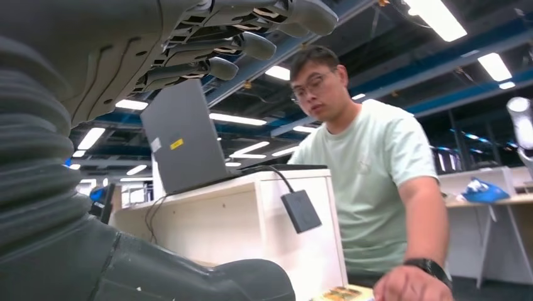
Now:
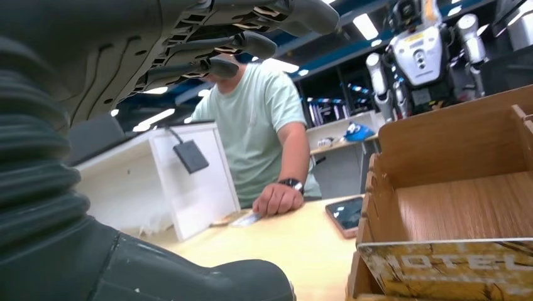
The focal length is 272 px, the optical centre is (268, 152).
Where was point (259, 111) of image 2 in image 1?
[375, 157]
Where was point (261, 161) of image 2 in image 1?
[372, 218]
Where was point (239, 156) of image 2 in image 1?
[344, 208]
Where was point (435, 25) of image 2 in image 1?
out of view
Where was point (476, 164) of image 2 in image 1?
out of view
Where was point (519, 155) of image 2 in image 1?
out of view
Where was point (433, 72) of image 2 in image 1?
out of view
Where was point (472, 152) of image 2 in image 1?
out of view
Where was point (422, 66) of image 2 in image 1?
out of view
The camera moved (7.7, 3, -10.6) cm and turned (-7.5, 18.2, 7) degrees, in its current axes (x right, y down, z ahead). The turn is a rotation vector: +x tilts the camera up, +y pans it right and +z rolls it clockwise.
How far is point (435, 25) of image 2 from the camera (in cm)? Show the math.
Match in image 1: out of view, so can't triangulate
Estimated depth ≈ 183.2 cm
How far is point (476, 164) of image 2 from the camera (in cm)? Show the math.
Match in image 1: out of view, so can't triangulate
Estimated depth ≈ 21.1 cm
